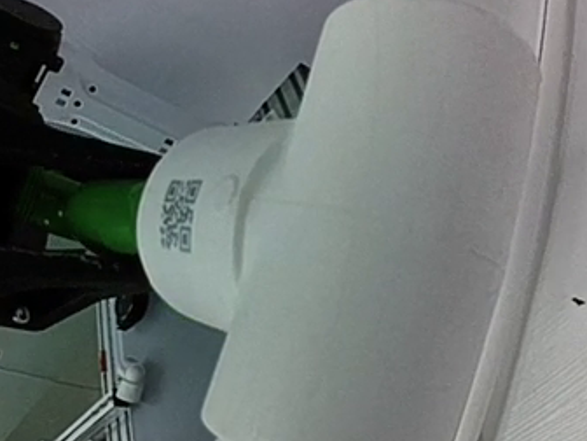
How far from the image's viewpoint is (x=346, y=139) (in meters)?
0.074

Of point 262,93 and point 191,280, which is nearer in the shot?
point 191,280

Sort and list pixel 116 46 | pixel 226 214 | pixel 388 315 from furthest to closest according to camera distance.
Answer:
pixel 116 46 > pixel 226 214 > pixel 388 315

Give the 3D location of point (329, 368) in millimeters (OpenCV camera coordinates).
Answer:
(4, 17, 68)

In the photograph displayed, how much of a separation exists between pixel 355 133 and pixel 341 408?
33 mm

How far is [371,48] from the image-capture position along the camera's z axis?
7.5 centimetres

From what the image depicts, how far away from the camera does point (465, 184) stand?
0.070 m

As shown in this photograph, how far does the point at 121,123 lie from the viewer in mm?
520

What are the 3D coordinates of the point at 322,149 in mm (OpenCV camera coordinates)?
(4, -9, 76)

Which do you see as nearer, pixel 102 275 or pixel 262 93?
pixel 102 275

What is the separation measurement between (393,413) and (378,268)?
17 mm

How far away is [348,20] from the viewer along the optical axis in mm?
79

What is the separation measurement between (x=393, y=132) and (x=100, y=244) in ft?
0.371

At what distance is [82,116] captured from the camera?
500 millimetres

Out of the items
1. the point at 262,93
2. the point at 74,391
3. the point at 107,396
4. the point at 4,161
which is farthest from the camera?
the point at 74,391

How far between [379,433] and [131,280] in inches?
4.60

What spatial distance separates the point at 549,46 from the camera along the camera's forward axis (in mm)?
510

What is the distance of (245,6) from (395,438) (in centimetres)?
67.9

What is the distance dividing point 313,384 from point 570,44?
0.540m

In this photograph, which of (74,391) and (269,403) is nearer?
(269,403)

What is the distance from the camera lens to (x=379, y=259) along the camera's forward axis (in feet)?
0.226

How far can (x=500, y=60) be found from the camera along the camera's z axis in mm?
73

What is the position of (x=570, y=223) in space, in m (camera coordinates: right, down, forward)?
(0.229, 0.001, 0.463)
